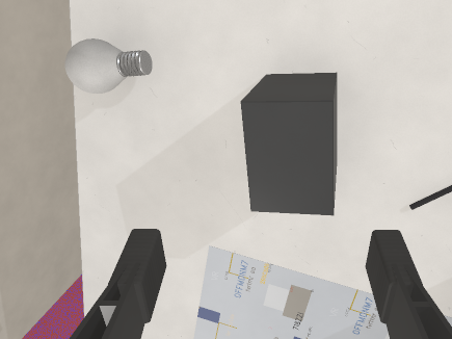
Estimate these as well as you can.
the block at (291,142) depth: 20.0 centimeters
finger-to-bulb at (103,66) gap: 18.1 centimeters
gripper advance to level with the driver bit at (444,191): 11.6 centimeters
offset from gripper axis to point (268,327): Right 0.0 centimeters, then down 22.7 centimeters
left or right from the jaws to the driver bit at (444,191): Right
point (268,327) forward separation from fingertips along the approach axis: 12.1 centimeters
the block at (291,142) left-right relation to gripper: Right
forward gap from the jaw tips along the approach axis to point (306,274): 12.5 centimeters
